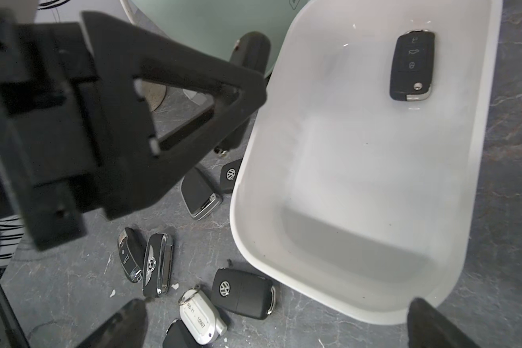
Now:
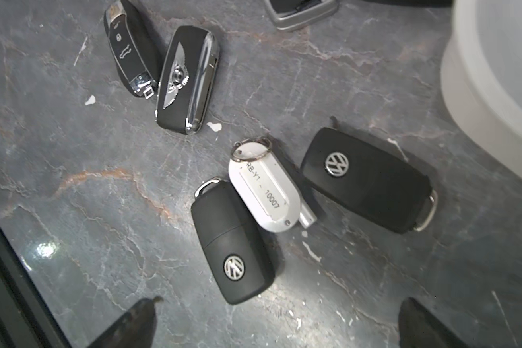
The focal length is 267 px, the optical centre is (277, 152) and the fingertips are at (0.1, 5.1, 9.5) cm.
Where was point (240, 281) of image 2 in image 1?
out of view
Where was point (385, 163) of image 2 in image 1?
[244, 279]
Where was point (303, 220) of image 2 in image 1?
[219, 330]
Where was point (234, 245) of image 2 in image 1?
out of view
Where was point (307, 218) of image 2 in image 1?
[221, 328]
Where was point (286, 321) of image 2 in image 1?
out of view
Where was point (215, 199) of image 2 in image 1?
[172, 333]
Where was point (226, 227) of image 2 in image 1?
out of view
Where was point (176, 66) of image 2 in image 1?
[149, 258]
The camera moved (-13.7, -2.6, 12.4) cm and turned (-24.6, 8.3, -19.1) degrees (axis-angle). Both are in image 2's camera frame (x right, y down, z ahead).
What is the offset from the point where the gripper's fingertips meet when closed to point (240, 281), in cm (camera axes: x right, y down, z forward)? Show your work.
Same point in image 1: out of view, so can't triangulate
Depth ≈ 15.0 cm
Right of the camera ≈ -2.0 cm
Down from the camera ≈ 6.8 cm
Offset = (right, down, depth) − fingertips = (-2.0, 6.8, 15.0) − (0.1, 5.1, 9.5) = (-2.1, 1.7, 5.5) cm
Between the fingers? no
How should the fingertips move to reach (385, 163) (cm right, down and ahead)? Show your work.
Same point in image 1: (244, 279)
Lens distortion: small
With the camera's turn undone = (244, 279) rotated by (24.6, -8.3, 19.1) degrees = (189, 137)
Shift in x = 189 − 385 = -196 px
Pixels from centre = 189 − 277 = -88 px
Depth = (focal length × move right − pixels from centre × move ahead) ÷ shift = (267 × (-13.7) − (-88) × 12.4) ÷ (-196) = (-3657.9 − (-1091.2)) ÷ (-196) = -2566.7 ÷ (-196) = 13.1 cm
Right of the camera = (x − centre x) × depth ÷ focal length = (385 − 277) × 13.1 ÷ 267 = 5.3 cm
Down from the camera = (y − centre y) × depth ÷ focal length = (163 − 152) × 13.1 ÷ 267 = 0.5 cm
Offset = (right, down, depth) − fingertips = (5.3, 0.5, 13.1) − (0.1, 5.1, 9.5) = (5.2, -4.6, 3.6) cm
Between the fingers? no
